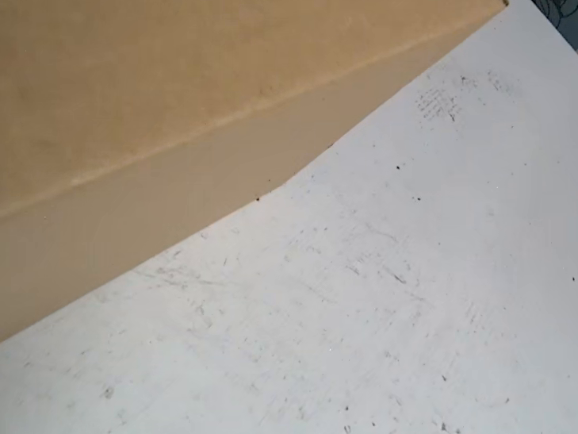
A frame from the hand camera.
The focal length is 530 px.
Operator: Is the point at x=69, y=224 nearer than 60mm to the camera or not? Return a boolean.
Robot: false
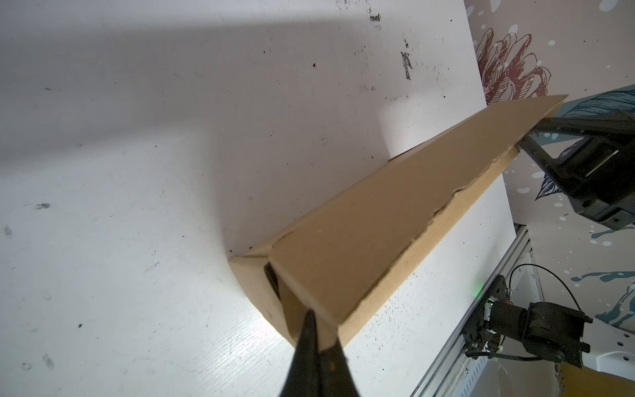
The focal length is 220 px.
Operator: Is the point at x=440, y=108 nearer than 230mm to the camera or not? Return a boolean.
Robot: false
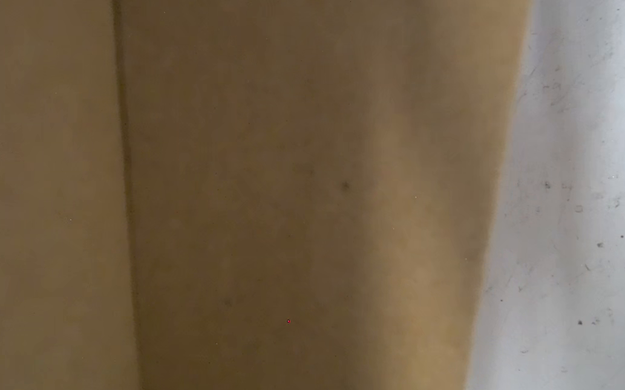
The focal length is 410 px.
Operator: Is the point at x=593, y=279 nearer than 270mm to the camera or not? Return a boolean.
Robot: true
